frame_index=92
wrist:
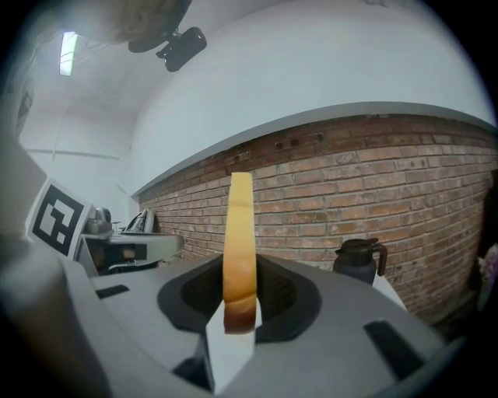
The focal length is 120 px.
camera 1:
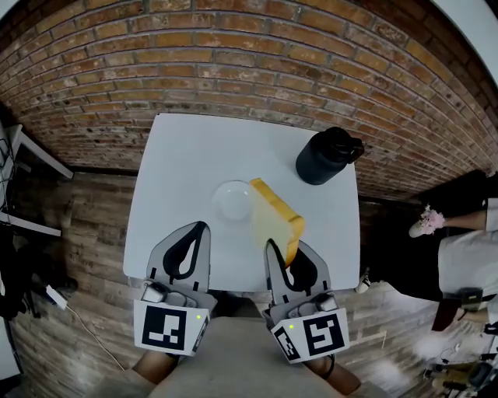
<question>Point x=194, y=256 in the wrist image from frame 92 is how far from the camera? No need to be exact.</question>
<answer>about 836 mm</answer>
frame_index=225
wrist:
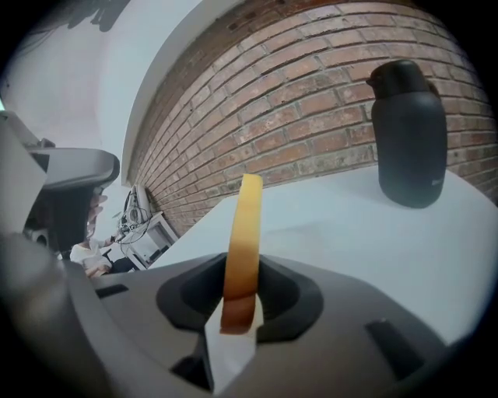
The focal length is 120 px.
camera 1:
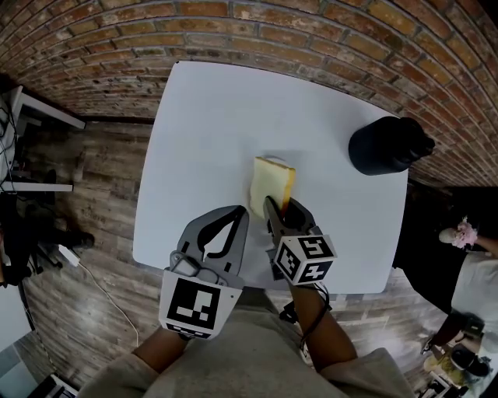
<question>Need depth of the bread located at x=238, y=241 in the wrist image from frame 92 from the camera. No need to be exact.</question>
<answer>about 92 mm</answer>
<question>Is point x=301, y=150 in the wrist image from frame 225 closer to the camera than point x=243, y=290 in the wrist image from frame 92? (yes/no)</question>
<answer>no</answer>
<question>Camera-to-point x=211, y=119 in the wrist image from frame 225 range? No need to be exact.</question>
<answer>about 404 mm</answer>
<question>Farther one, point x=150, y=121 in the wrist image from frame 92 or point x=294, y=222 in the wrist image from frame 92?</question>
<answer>point x=150, y=121 in the wrist image from frame 92</answer>
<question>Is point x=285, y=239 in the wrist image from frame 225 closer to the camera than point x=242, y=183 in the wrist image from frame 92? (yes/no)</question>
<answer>no</answer>
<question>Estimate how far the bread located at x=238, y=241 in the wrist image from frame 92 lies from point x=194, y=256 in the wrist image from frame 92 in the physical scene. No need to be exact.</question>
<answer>about 947 mm</answer>
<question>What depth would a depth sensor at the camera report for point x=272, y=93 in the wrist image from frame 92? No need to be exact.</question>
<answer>about 387 mm</answer>
